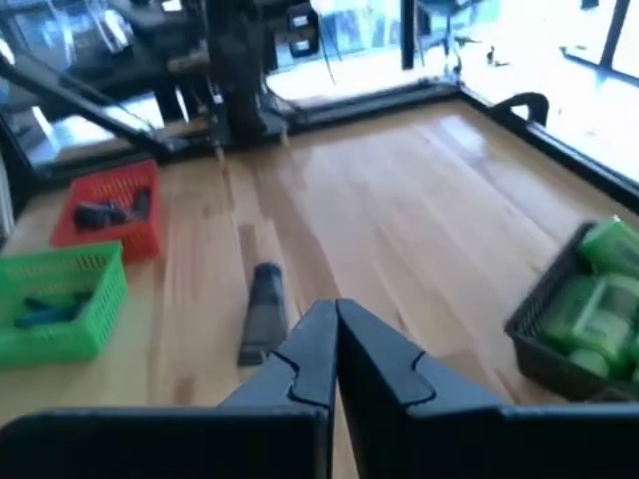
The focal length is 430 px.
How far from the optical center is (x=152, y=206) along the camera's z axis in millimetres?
482

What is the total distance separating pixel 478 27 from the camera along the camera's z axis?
11.706 feet

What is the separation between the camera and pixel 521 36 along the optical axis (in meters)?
3.63

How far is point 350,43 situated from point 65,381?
3.53m

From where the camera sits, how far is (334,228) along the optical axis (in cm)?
50.0

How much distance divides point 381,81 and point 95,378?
68.8 cm

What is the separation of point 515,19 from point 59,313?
4145mm

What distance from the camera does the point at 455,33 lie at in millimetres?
3543

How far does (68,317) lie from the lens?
0.40 m

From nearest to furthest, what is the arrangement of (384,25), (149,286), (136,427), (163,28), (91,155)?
(136,427) < (149,286) < (91,155) < (163,28) < (384,25)

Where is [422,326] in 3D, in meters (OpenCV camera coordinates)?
(0.088, 0.075, 0.375)

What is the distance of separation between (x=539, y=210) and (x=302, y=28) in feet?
1.10

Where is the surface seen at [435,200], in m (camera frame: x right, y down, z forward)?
(0.139, -0.047, 0.522)

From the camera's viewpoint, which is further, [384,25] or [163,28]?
[384,25]

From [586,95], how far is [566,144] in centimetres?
261.8

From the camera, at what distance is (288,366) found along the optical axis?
69 millimetres

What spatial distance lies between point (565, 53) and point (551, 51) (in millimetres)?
122

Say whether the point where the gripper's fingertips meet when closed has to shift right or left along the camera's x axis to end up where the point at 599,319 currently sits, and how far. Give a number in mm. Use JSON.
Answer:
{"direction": "right", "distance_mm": 185}

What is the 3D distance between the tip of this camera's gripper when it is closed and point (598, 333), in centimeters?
25.9

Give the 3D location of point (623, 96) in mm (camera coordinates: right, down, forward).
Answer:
(1798, -848, 2607)

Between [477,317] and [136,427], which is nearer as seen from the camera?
[136,427]

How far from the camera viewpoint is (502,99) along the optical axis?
0.65m

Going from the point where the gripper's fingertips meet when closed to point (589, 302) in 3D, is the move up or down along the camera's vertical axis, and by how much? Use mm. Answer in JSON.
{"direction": "down", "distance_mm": 27}

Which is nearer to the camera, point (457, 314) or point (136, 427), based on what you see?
point (136, 427)

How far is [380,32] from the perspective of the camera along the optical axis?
3.41m

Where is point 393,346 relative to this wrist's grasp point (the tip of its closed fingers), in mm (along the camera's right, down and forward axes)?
(8, 1, -32)

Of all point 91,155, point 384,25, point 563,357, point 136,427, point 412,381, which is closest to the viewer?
point 136,427
